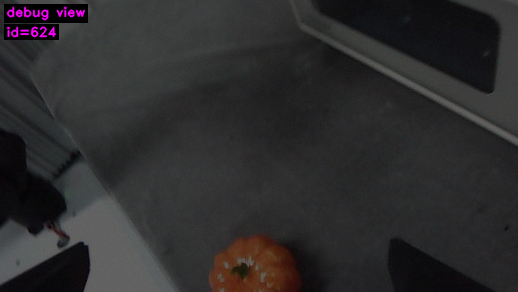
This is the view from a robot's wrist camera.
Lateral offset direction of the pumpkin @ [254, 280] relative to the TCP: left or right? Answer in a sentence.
With respect to the fingers, the pumpkin @ [254, 280] is located on the right.

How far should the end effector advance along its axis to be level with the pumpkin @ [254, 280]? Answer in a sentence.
The approach depth from the fingertips to the pumpkin @ [254, 280] is about 190 millimeters.

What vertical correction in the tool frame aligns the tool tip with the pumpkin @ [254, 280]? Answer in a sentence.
Seen from the wrist camera, the pumpkin @ [254, 280] sits off the gripper axis vertically, at 159 millimeters down.

